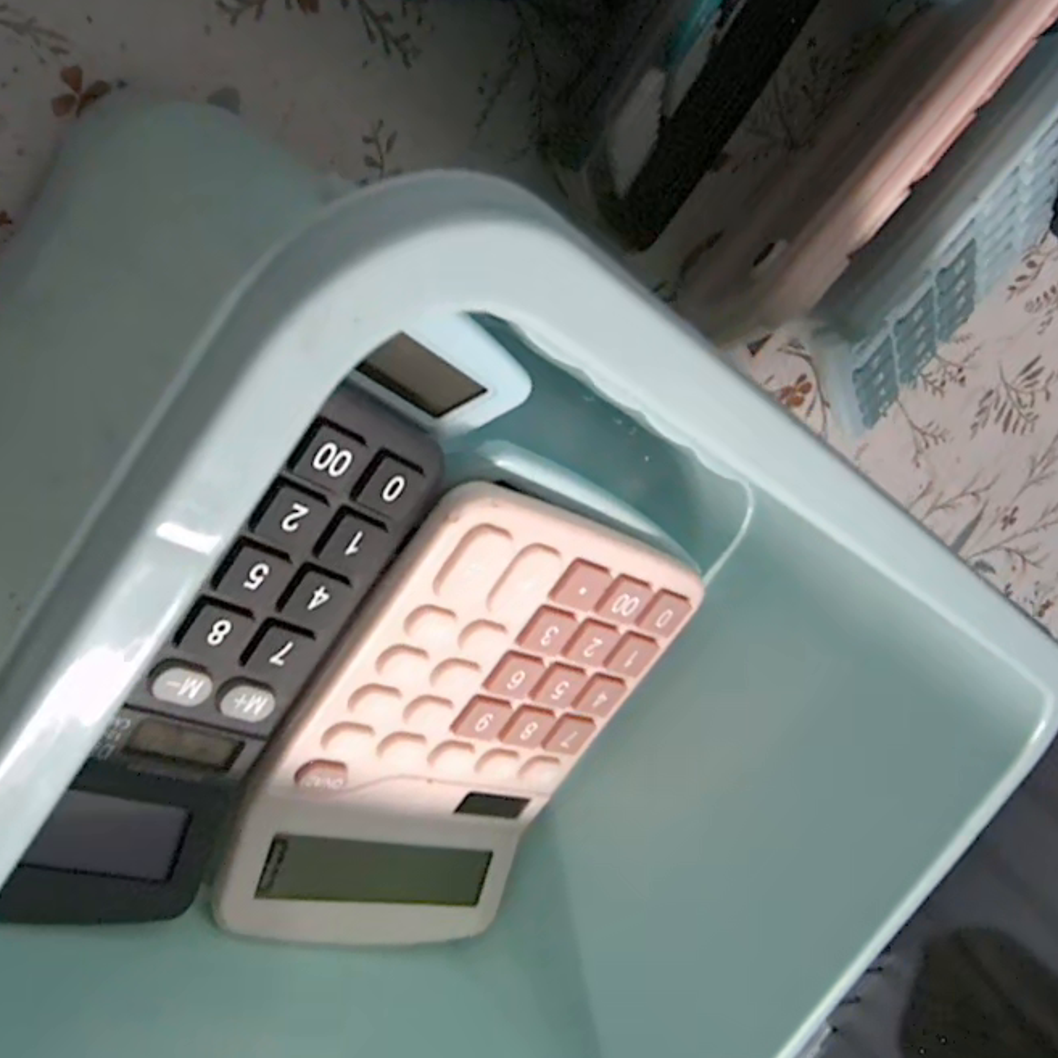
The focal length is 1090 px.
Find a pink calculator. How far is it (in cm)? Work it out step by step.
Pixel: (533, 609)
Opposite edges: (309, 941), (588, 519)
Span in the image = √((588 − 309)² + (941 − 519)²) = 506 px
Physical span ≈ 14.7 cm
Distance = focal length × physical span / span in the image = 1090 × 14.7 / 506 = 31.7 cm
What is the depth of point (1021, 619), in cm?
25.4
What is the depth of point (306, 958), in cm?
31.8
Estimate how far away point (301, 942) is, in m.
0.323
